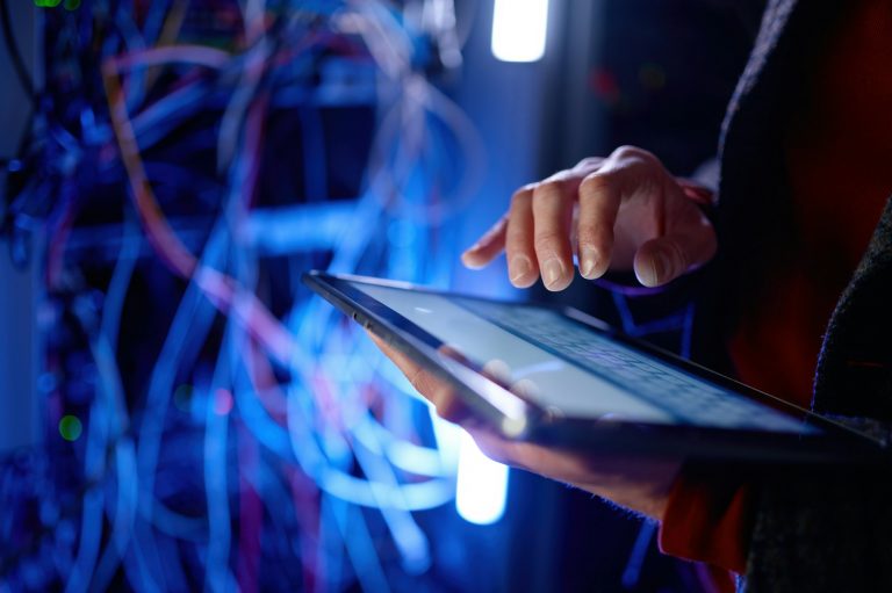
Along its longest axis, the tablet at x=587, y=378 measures 9in.
